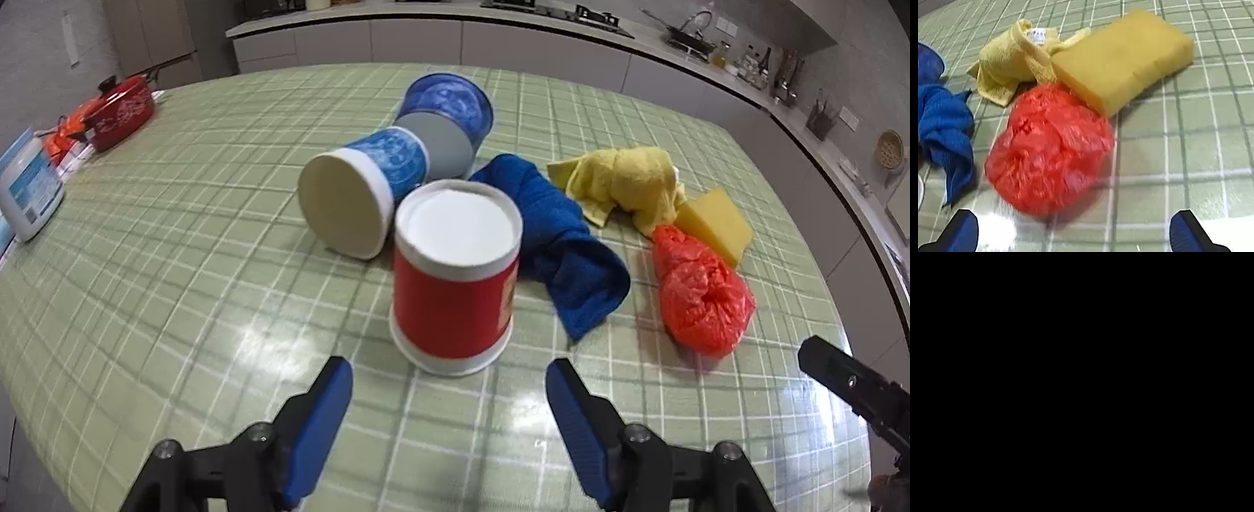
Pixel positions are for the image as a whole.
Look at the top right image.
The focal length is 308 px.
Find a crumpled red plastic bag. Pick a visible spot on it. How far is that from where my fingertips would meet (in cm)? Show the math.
Where the fingertips would meet: at (1075, 217), depth ≈ 12.9 cm
Crumpled red plastic bag: at (1052, 146), depth ≈ 17.8 cm
Ahead = object depth − fingertip depth = 17.8 − 12.9 = 4.9 cm
Right of the fingertips ≈ -1.3 cm
Down from the fingertips ≈ -2.9 cm
Straight-line distance = √(ahead² + right² + down²) = √(4.9² + (-1.3)² + (-2.9)²) = 5.8 cm
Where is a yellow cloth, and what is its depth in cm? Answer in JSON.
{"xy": [1009, 58], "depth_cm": 25.2}
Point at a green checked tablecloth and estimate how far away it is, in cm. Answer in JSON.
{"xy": [1244, 98], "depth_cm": 20.3}
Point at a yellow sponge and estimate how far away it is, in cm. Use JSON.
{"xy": [1124, 58], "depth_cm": 22.2}
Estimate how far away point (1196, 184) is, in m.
0.18
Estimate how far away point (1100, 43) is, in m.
0.23
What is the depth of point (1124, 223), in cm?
18.2
